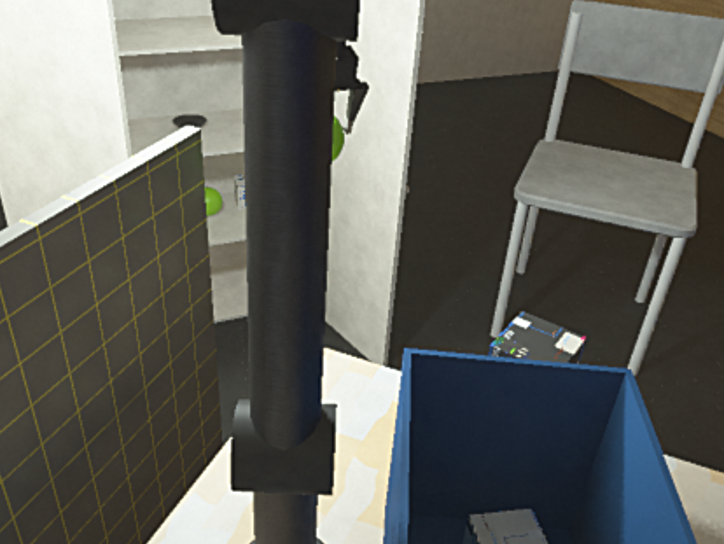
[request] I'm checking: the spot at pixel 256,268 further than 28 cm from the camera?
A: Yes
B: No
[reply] A: Yes
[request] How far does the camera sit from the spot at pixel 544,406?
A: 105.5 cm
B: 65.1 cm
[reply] B: 65.1 cm
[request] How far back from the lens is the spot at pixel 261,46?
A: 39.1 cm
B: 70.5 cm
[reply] A: 39.1 cm
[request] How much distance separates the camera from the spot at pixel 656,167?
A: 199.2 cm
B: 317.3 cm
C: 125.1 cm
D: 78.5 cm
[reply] A: 199.2 cm
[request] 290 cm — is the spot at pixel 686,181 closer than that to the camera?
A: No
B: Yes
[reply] B: Yes
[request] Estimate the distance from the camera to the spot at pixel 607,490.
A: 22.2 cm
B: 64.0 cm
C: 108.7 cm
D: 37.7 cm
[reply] B: 64.0 cm
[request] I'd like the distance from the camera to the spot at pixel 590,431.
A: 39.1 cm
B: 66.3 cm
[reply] B: 66.3 cm
